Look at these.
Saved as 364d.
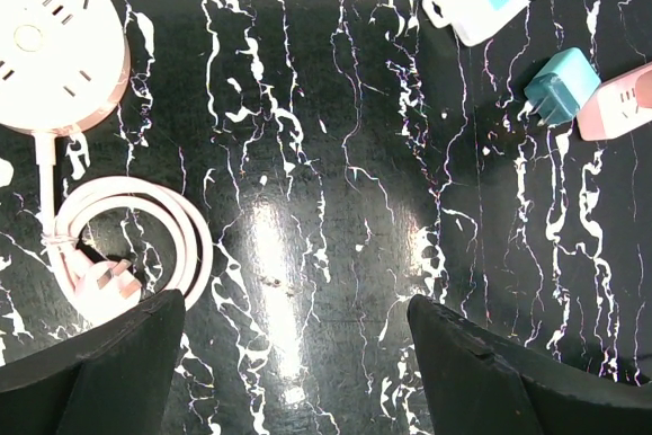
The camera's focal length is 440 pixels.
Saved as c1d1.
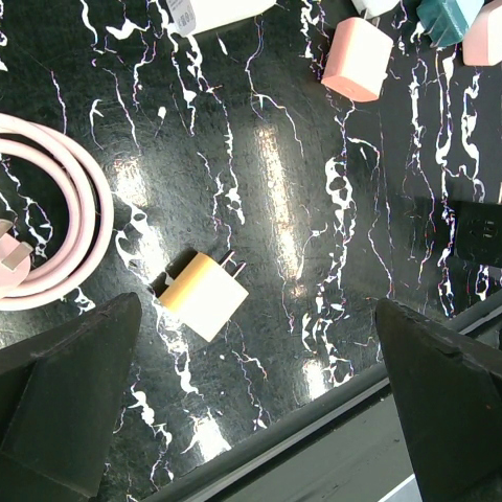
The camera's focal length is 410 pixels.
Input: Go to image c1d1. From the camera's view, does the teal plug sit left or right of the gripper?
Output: right
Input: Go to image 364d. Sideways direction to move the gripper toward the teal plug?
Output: right
